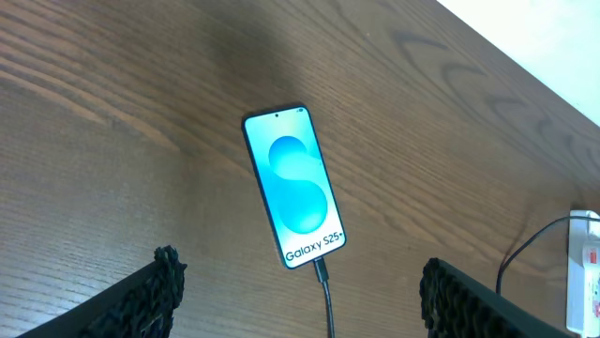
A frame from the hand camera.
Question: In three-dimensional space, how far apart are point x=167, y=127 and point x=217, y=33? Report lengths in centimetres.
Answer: 10.9 cm

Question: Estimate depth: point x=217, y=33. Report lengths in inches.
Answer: 12.0 in

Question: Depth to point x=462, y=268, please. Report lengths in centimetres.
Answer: 41.3 cm

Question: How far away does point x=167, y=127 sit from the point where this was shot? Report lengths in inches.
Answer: 10.8 in

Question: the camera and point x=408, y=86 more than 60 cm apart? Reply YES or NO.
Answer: NO

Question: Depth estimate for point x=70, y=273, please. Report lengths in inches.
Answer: 9.1 in

